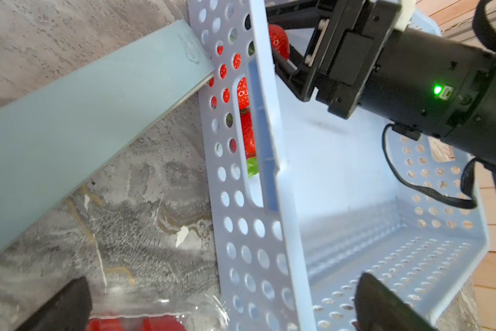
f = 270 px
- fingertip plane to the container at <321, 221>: 13.5 centimetres
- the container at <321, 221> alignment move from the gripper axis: Right 9.6 centimetres, down 10.1 centimetres
